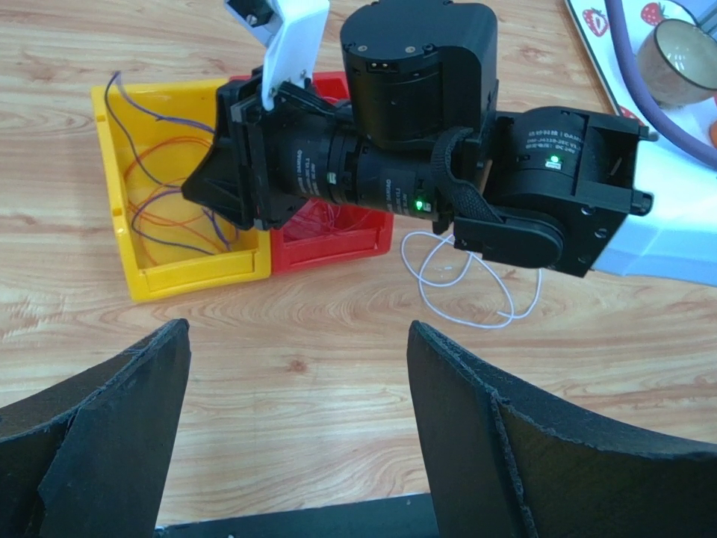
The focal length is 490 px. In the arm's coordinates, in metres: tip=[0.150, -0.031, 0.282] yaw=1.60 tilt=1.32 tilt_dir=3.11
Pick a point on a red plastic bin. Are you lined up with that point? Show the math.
Red plastic bin: at (335, 234)
Spot straight below the gripper: (223, 437)
Offset right in the picture ≈ 0.085 m
Offset up in the picture ≈ 0.176 m
Picture right, in the arm's axes = (cos(yaw), sin(yaw)) = (cos(1.60), sin(1.60)) = (-0.029, 1.000)
Picture up, in the arm's axes = (-sin(yaw), cos(yaw)) = (-1.000, -0.029)
Move = offset right × picture right + offset up × picture up = 0.085 × (-0.029, 1.000) + 0.176 × (-1.000, -0.029) = (-0.178, 0.080) m
Target = tip + move = (0.150, -0.031) + (-0.178, 0.080) = (-0.028, 0.049) m
Length of the move = √((-0.178)² + 0.080²) = 0.195 m
Lined up (within 0.02 m)? 0.195 ≥ 0.02, so no
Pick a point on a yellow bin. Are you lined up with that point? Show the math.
Yellow bin: at (160, 240)
Spot straight below the gripper: (223, 437)
Offset right in the picture ≈ -0.072 m
Offset up in the picture ≈ 0.171 m
Picture right, in the arm's axes = (cos(yaw), sin(yaw)) = (cos(1.60), sin(1.60)) = (-0.029, 1.000)
Picture up, in the arm's axes = (-sin(yaw), cos(yaw)) = (-1.000, -0.029)
Move = offset right × picture right + offset up × picture up = -0.072 × (-0.029, 1.000) + 0.171 × (-1.000, -0.029) = (-0.169, -0.077) m
Target = tip + move = (0.150, -0.031) + (-0.169, -0.077) = (-0.019, -0.108) m
Length of the move = √((-0.169)² + (-0.077)²) = 0.186 m
Lined up (within 0.02 m)? 0.186 ≥ 0.02, so no
